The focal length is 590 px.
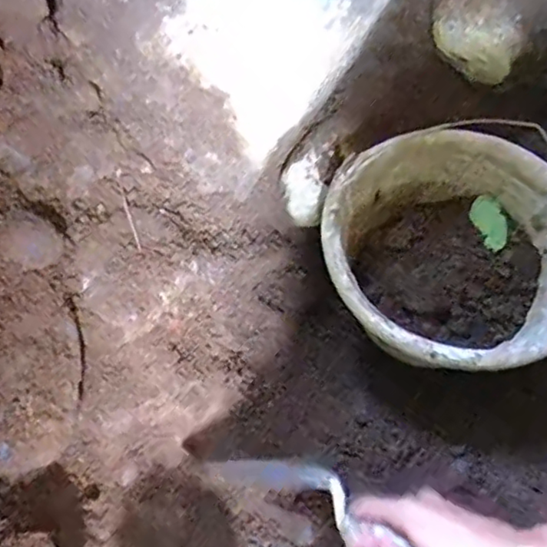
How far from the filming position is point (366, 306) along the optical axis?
21.02 inches

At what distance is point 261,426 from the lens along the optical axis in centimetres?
58.8

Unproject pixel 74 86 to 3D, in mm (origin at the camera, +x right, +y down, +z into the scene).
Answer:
(-207, -194, 598)

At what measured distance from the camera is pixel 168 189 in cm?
64.1

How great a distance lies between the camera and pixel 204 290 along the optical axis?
0.619 meters

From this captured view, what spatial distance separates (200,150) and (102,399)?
277 mm

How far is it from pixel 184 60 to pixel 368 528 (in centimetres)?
48.8

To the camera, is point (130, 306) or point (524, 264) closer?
point (130, 306)

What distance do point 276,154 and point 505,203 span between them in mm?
249

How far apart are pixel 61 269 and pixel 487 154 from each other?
43.6 centimetres

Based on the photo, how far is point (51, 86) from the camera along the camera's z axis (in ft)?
1.866

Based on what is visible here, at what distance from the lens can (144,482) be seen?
0.565 m

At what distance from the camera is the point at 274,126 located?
2.095 ft

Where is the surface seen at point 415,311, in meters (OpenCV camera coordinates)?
(0.148, 0.039, 0.633)

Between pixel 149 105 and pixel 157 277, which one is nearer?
pixel 157 277

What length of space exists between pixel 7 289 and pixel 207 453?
0.799 ft

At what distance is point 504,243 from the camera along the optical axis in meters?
0.618

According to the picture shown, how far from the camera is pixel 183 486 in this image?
575 millimetres

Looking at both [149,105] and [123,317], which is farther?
[149,105]

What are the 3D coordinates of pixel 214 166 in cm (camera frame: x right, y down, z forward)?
(-6.5, -11.9, 64.7)

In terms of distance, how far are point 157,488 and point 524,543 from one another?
31.2cm
